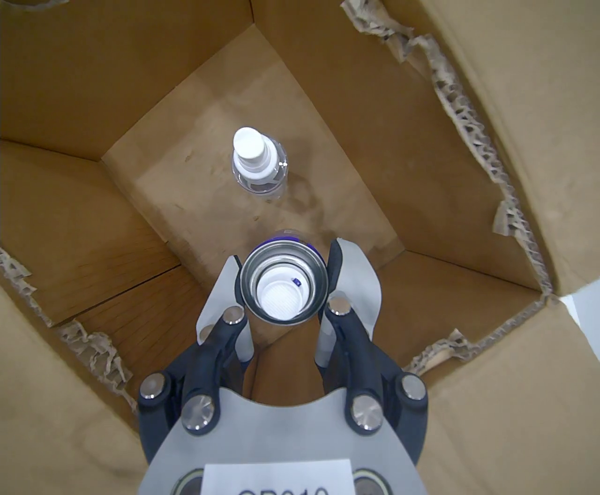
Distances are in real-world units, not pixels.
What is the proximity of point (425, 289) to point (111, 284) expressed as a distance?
24.2 centimetres

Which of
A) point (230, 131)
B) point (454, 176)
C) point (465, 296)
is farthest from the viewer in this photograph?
point (230, 131)

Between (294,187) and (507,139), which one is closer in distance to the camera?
(507,139)

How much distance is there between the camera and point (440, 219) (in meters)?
0.159

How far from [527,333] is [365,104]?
0.163 metres

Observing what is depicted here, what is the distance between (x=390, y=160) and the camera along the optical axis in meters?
0.167

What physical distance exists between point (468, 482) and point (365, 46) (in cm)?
24.6

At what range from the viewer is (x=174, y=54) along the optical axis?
180 millimetres

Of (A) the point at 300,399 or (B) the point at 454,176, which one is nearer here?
(B) the point at 454,176

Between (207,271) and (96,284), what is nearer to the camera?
(96,284)

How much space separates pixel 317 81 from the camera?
0.183 meters

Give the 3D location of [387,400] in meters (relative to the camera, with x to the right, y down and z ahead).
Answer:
(0.027, 0.045, 0.067)

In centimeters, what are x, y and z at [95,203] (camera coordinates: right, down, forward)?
(-18.1, -4.1, 19.6)

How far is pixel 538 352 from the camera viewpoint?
0.112m

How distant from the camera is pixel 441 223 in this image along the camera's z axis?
161 millimetres

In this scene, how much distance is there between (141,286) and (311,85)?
0.231 meters

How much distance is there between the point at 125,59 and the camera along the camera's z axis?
0.154m

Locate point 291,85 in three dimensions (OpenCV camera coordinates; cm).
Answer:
(-0.5, -16.8, 22.4)

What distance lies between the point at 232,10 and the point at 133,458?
0.328 metres

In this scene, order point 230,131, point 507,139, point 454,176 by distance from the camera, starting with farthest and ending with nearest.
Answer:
point 230,131, point 454,176, point 507,139

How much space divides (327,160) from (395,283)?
0.471 feet

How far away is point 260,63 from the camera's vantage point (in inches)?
8.59

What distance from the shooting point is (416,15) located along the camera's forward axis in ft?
0.272
